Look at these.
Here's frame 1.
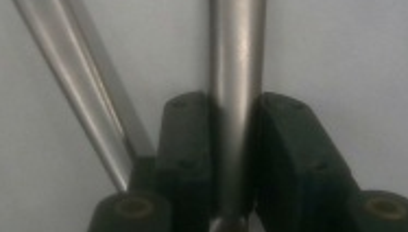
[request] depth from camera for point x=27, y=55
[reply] Approximately 110 millimetres
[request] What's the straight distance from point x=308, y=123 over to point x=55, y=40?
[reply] Approximately 61 millimetres
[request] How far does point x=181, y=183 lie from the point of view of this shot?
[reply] Approximately 69 millimetres
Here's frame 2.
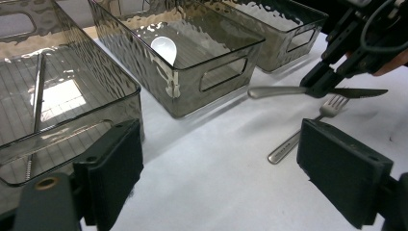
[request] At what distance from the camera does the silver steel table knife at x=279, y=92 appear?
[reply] Approximately 267 millimetres
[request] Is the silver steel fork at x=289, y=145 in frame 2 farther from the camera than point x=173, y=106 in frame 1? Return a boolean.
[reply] True
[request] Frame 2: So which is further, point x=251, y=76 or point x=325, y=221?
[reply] Point x=251, y=76
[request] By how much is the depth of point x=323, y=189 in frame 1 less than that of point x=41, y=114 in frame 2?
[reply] 179 millimetres
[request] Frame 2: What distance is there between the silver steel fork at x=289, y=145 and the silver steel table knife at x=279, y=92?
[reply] Approximately 69 millimetres
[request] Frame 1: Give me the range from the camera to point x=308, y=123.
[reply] Approximately 83 millimetres
